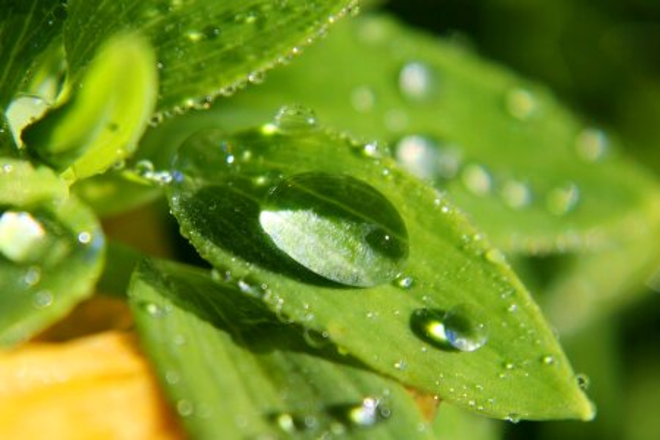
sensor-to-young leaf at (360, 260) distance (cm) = 7.8
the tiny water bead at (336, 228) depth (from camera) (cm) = 7.9
